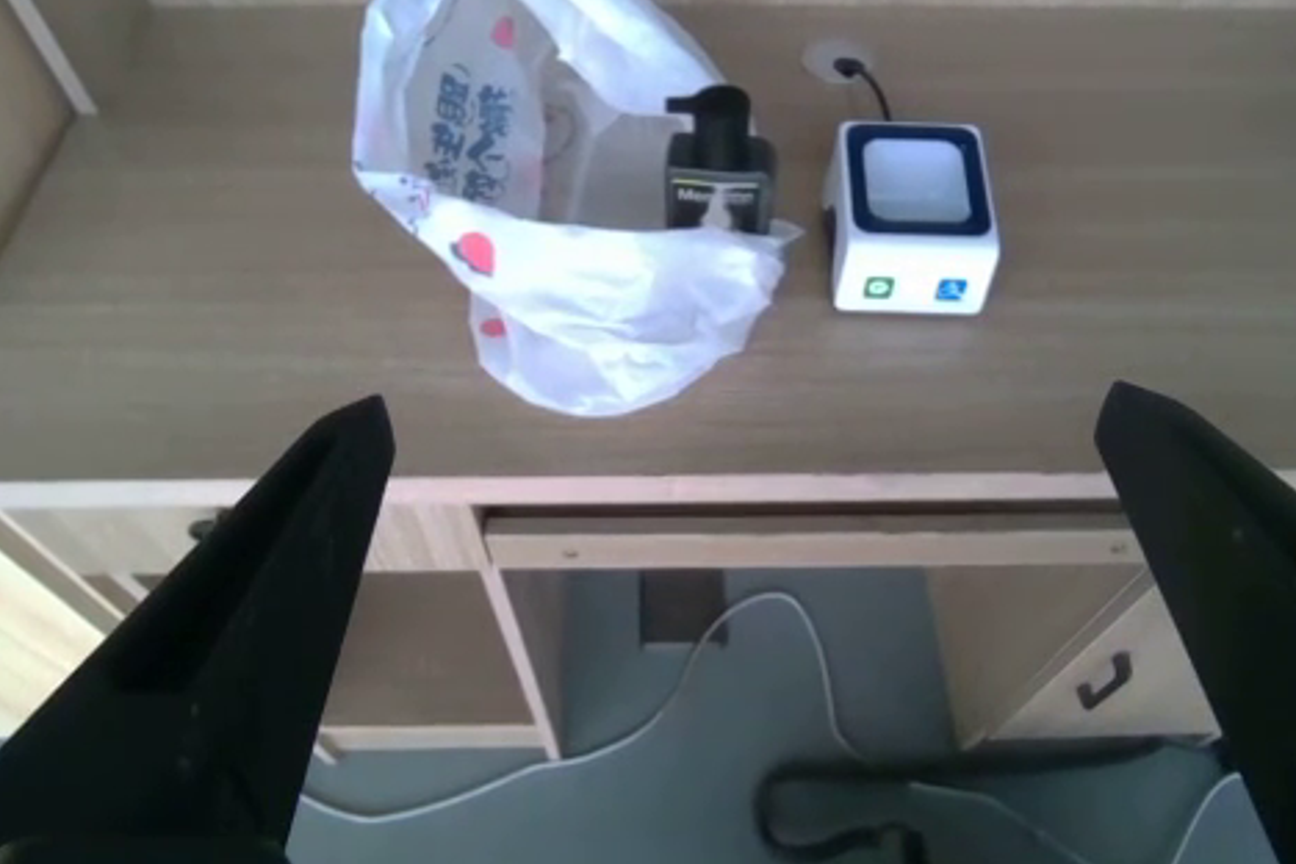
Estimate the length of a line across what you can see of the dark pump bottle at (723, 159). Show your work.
Real size: about 6.0 cm
Edges: (668, 159), (774, 159)
Size in pixels = 774 - 668 = 106 px
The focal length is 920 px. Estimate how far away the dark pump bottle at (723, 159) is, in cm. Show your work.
Distance = focal length * real size / size in pixels = 920 * 6.0 / 106 = 52.1 cm
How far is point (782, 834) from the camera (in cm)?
109.2
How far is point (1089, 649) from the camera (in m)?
0.82
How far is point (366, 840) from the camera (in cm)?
109.1
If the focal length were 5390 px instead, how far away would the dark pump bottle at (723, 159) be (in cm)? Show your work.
Distance = focal length * real size / size in pixels = 5390 * 6.0 / 106 = 305.1 cm
